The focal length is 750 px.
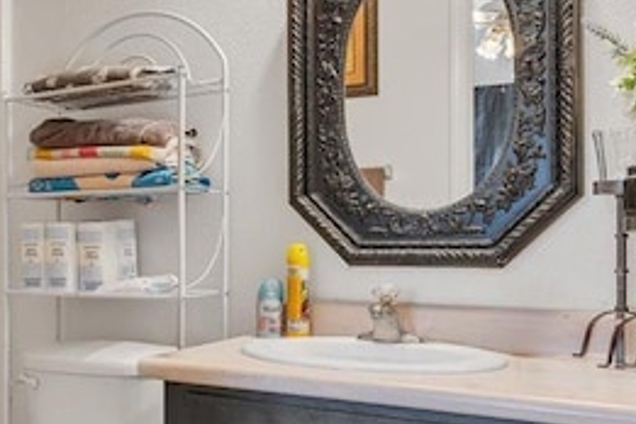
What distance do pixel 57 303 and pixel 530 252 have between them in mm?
1391

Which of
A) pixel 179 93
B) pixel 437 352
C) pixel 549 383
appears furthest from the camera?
pixel 179 93

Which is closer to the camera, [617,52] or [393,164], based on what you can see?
[617,52]

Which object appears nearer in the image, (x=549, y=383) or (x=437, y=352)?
(x=549, y=383)

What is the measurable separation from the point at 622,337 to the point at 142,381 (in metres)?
1.11

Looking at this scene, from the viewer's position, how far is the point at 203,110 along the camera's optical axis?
7.13 feet

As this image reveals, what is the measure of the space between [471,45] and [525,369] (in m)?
0.77

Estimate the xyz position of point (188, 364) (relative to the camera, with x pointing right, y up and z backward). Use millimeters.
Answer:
(-275, -322, -1543)

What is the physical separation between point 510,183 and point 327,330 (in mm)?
555

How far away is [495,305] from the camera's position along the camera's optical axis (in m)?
1.85

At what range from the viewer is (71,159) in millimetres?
2015

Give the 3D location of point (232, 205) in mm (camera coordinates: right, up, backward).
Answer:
(-249, 15, -2117)

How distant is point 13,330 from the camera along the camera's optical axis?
2.34 m

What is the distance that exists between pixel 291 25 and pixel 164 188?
0.54 m

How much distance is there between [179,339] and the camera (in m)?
2.10

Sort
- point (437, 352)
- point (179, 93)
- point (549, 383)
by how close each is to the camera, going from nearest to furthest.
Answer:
point (549, 383) < point (437, 352) < point (179, 93)

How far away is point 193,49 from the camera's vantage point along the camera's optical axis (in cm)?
218

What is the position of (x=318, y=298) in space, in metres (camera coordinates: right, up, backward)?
(-0.01, -0.23, -2.00)

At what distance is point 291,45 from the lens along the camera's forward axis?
204cm

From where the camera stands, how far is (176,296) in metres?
1.96

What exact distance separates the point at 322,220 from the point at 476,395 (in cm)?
77

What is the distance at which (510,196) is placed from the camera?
6.05 feet
